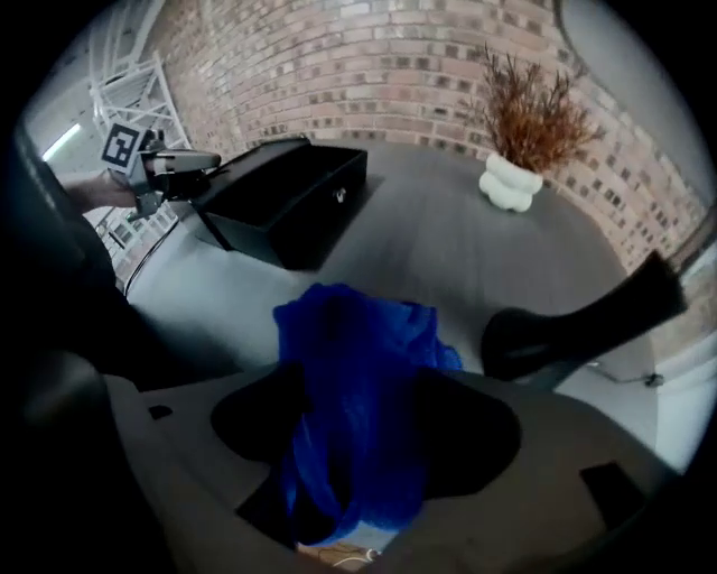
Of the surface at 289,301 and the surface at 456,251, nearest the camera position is the surface at 289,301.
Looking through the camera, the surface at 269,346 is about 0.133 meters away.
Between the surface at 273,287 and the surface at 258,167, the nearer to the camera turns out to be the surface at 273,287.
